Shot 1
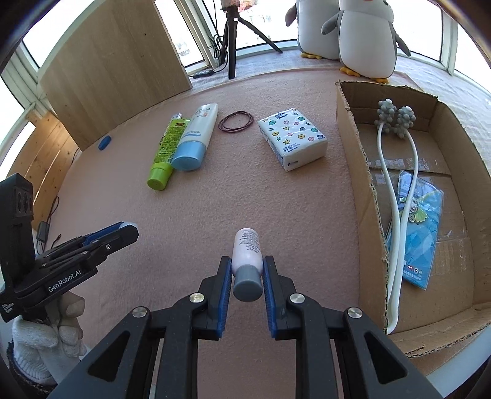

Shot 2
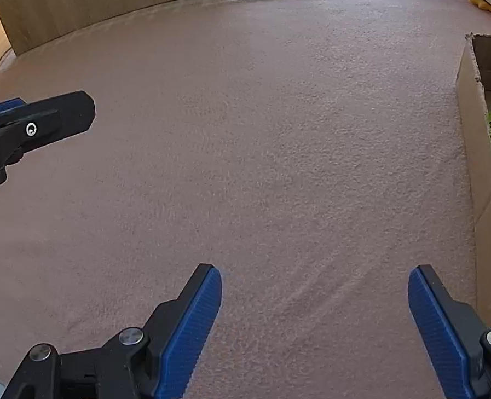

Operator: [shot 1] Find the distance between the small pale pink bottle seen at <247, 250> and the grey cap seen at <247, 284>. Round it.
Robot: Looks like 3 cm.
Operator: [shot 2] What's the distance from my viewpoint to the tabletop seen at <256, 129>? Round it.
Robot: It's roughly 30 cm from the lens.
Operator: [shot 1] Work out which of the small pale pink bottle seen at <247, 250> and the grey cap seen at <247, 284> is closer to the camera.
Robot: The grey cap is the nearer one.
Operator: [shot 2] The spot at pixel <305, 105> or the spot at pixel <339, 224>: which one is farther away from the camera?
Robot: The spot at pixel <305, 105>, I'd say.
